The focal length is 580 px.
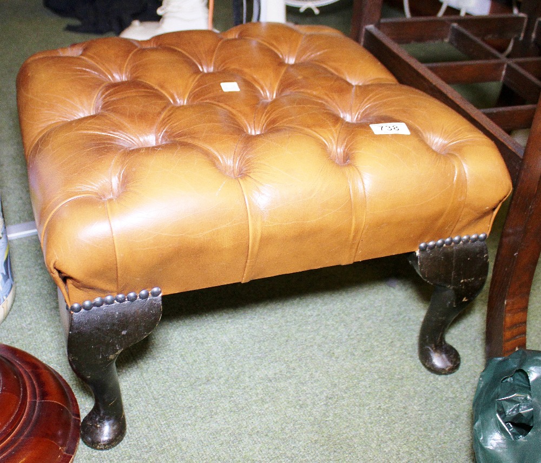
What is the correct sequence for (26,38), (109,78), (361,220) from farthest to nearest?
(26,38) → (109,78) → (361,220)

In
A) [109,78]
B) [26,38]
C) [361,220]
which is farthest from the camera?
[26,38]

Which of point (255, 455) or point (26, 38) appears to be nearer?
point (255, 455)

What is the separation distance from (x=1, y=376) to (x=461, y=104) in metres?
0.87

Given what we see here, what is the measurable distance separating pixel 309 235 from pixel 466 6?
211 centimetres

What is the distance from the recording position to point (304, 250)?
2.65ft

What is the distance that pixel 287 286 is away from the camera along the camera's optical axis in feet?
4.10

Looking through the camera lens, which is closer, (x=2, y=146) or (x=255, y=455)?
(x=255, y=455)

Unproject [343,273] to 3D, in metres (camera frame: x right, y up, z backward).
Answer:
(0.16, -0.09, -1.30)

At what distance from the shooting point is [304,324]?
1165 mm

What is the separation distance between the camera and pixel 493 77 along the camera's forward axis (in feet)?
4.06

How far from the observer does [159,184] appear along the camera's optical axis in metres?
0.73

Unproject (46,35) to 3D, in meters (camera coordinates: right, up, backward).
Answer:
(-0.84, 0.74, -2.21)

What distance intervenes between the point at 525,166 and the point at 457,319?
0.41m

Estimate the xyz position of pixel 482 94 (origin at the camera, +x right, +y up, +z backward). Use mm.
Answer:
(729, 470, -2010)

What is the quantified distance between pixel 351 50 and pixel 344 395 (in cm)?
64

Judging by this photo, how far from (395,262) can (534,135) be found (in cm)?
52

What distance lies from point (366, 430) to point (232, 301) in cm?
38

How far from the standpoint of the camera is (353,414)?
998mm

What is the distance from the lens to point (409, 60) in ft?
3.76

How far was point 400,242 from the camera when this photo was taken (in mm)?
855

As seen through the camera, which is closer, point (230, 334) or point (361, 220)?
point (361, 220)

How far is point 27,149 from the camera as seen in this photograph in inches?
34.3
